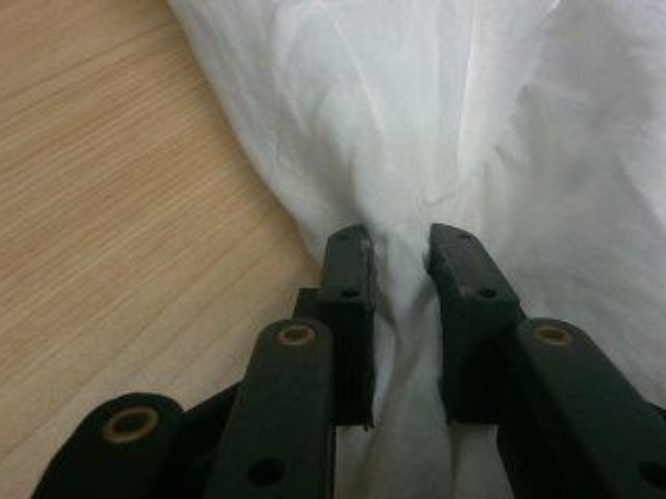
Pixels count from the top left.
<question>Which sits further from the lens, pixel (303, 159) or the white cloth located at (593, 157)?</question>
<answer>The white cloth located at (593, 157).</answer>
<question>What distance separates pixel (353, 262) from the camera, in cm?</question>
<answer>About 9.0 centimeters.</answer>
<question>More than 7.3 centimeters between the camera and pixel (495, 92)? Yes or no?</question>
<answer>Yes.</answer>
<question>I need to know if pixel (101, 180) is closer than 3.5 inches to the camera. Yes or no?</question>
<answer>No.</answer>
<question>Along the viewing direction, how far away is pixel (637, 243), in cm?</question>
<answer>About 12.4 centimeters.</answer>
